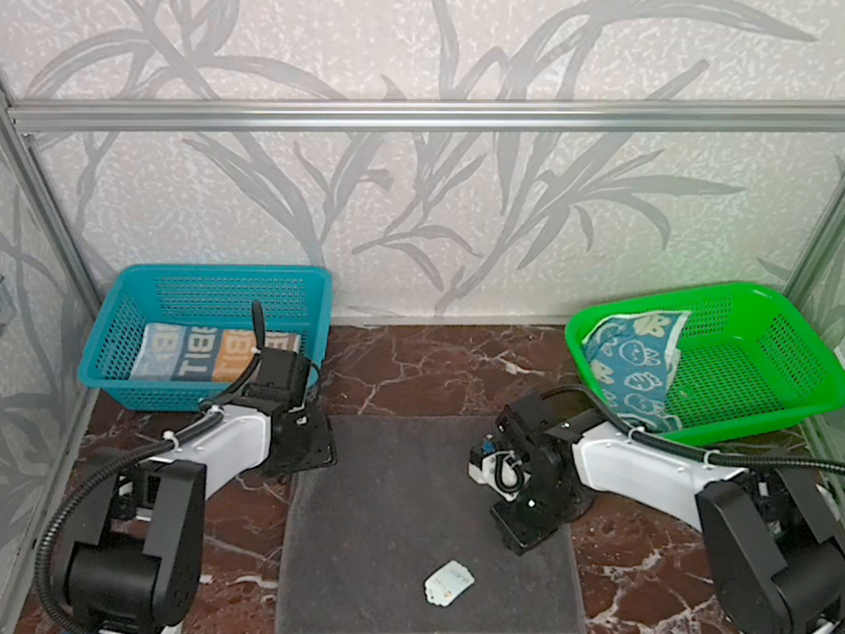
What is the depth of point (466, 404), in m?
1.128
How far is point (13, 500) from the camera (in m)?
1.018
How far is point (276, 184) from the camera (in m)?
1.072
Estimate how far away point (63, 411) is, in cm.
116.0
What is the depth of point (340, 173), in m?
1.059
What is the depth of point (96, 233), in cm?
112.8
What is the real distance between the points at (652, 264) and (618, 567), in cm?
53.0
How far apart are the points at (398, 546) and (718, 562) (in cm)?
48.2
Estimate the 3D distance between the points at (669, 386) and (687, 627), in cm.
39.0
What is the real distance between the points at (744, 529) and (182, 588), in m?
0.430
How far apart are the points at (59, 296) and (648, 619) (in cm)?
100.6
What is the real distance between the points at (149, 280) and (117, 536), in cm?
71.9
